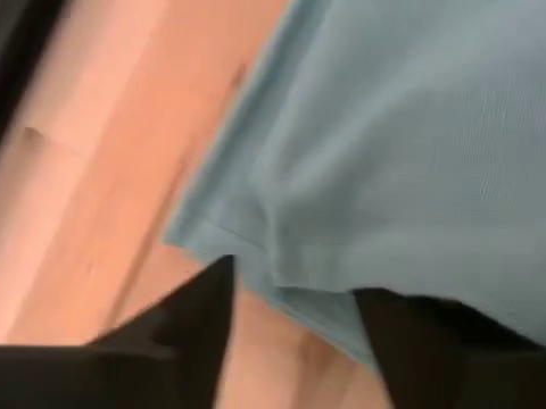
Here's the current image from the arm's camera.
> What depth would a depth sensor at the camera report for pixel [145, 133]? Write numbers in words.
Sixteen centimetres
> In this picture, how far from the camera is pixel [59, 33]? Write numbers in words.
Eighteen centimetres
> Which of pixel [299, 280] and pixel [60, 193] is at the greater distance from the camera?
Pixel [60, 193]
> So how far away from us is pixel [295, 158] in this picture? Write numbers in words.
Eleven centimetres
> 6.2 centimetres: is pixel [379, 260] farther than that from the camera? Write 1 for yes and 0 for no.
1
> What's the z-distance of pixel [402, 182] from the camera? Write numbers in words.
Nine centimetres
